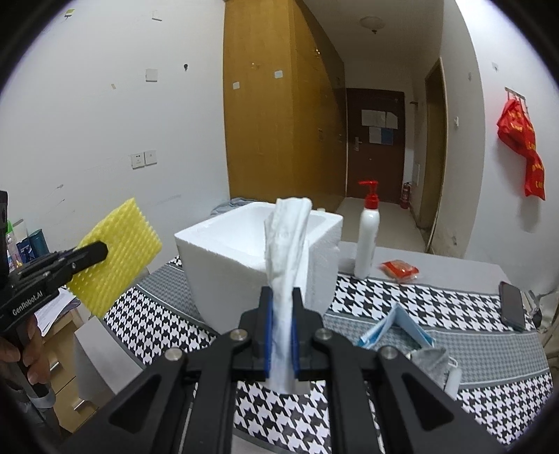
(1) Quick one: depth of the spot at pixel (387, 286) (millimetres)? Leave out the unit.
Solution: 391
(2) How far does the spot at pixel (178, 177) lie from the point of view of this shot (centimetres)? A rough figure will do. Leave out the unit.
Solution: 123
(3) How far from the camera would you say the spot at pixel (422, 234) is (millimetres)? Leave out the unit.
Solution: 2275
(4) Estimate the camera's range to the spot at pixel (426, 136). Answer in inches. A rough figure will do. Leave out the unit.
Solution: 80
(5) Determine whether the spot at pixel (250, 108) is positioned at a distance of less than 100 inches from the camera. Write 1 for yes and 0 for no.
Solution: 1
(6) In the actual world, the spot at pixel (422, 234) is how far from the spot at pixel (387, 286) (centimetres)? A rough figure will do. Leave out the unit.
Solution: 246
